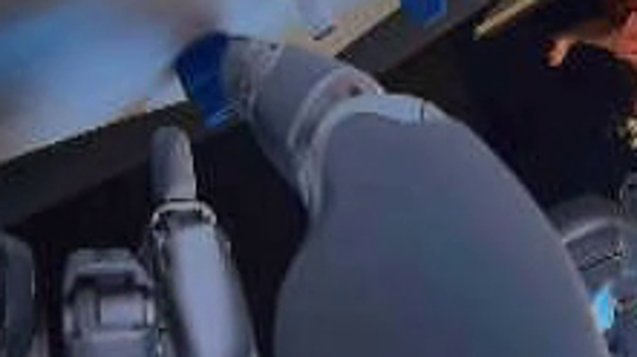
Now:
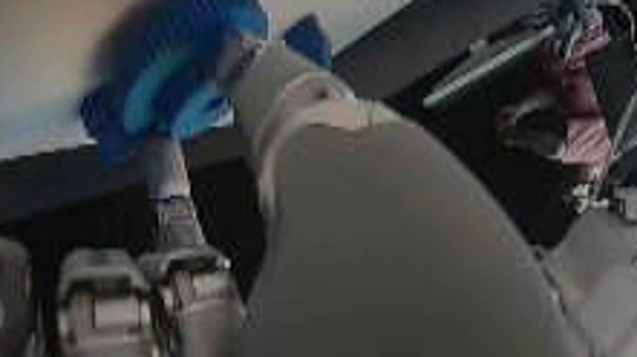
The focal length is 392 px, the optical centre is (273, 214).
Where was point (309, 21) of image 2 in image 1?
out of view
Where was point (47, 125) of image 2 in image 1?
[135, 85]
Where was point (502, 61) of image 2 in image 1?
out of view
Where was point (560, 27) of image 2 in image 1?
out of view
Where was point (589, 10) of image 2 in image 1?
out of view
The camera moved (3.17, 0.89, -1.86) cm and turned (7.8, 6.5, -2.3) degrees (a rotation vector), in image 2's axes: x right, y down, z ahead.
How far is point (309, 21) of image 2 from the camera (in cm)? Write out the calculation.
Same point in image 1: out of view, so can't triangulate
Estimated depth ≈ 18.0 cm
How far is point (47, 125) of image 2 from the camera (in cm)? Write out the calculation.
Same point in image 1: (135, 85)
Lens distortion: too large to triangulate
Estimated depth ≈ 14.3 cm
